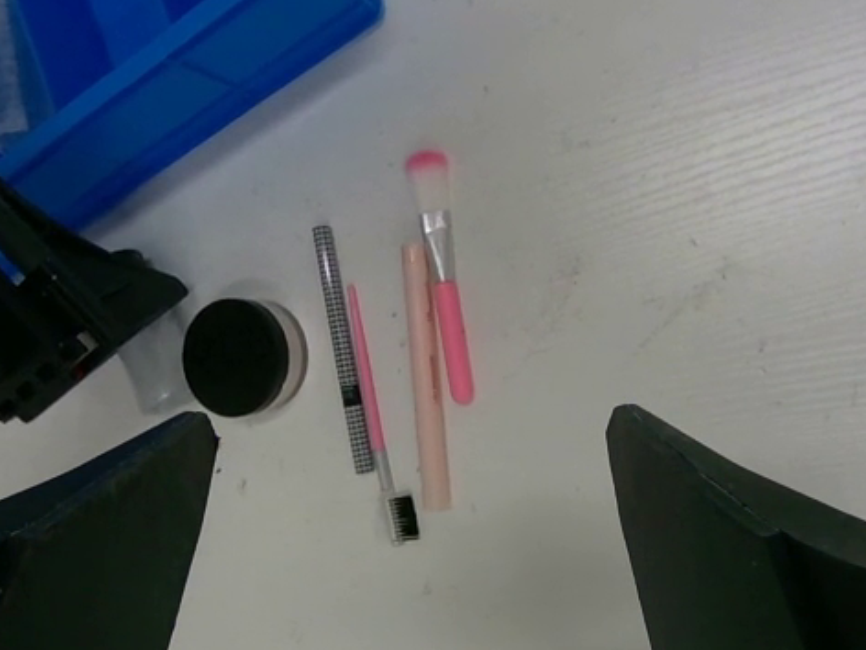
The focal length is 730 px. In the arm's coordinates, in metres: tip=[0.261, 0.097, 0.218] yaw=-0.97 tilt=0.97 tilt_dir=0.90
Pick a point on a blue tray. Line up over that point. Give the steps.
Blue tray: pixel (160, 56)
Where the gripper would land: (597, 384)
Error right in the image ≈ -0.170 m
Error up in the image ≈ 0.145 m
Image right, in the arm's axes = (cos(yaw), sin(yaw)) = (cos(-0.97), sin(-0.97)) = (0.565, -0.825)
Image up, in the arm's axes = (-sin(yaw), cos(yaw)) = (0.825, 0.565)
Move = error right × image right + error up × image up = -0.170 × (0.565, -0.825) + 0.145 × (0.825, 0.565) = (0.024, 0.222) m
Target = tip + move = (0.261, 0.097) + (0.024, 0.222) = (0.285, 0.319) m
Length of the move = √(0.024² + 0.222²) = 0.223 m
Lined up already (within 0.02 m)? 0.223 ≥ 0.02, so no
